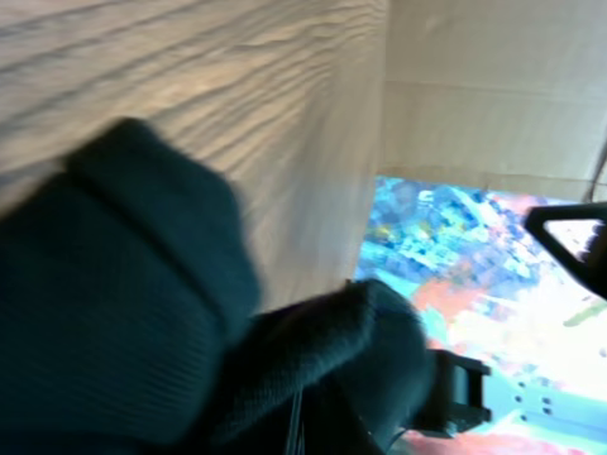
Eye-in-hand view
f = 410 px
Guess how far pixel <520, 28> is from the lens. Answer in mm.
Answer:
approx. 733 millimetres
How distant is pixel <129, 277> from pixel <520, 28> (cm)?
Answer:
approx. 86.2 centimetres
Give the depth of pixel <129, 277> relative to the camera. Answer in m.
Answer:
approx. 0.081 metres
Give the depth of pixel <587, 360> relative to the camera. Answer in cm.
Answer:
approx. 106.3 centimetres
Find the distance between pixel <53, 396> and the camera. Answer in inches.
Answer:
approx. 2.7 inches
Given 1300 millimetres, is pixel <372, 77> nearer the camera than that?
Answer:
yes
